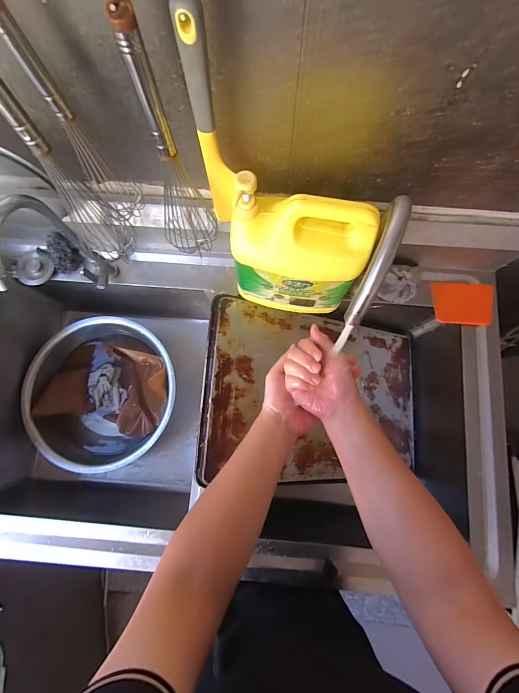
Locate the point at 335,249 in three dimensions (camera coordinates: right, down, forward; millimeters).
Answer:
(113, -144, 458)

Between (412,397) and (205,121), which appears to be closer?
(205,121)

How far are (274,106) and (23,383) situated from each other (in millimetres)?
864

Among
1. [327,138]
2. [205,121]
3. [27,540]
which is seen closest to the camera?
[205,121]

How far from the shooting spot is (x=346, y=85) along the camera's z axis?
14.43 inches

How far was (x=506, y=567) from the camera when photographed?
587 millimetres

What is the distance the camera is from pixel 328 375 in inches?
18.33

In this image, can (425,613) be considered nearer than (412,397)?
Yes

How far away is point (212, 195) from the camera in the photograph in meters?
0.524

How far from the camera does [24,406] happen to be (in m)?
0.810

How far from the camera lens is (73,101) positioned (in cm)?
41.9

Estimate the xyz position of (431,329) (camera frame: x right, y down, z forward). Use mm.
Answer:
(466, -47, 835)

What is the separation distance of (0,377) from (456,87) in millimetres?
1008

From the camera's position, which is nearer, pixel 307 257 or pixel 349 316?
pixel 349 316

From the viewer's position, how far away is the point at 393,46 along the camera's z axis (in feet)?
1.051

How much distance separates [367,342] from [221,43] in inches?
26.48

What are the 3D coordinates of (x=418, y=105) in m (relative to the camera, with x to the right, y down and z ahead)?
(0.198, -0.298, 0.381)

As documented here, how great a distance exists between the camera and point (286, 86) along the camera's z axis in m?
0.375

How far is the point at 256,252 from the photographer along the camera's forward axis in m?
0.495

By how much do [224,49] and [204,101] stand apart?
5.6 cm

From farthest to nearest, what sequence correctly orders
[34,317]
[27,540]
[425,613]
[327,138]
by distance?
[34,317]
[27,540]
[327,138]
[425,613]

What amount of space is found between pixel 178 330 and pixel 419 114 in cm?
76.2

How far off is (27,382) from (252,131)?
81.5 centimetres
